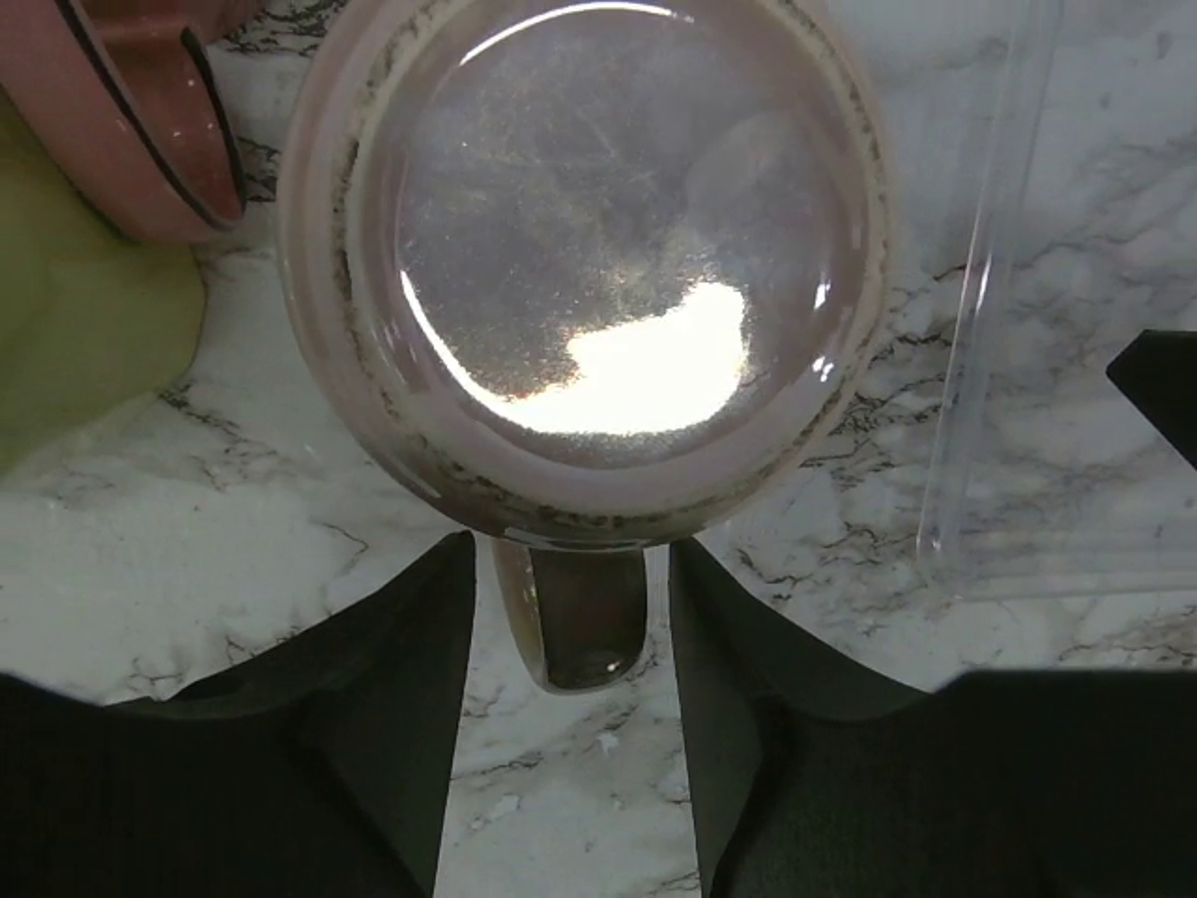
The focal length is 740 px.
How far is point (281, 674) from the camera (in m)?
0.079
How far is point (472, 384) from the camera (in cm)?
9.6
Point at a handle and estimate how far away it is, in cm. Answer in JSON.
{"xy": [575, 603], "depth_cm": 11.9}
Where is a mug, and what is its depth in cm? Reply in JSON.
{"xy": [584, 232], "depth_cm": 9.4}
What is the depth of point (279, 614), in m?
0.211
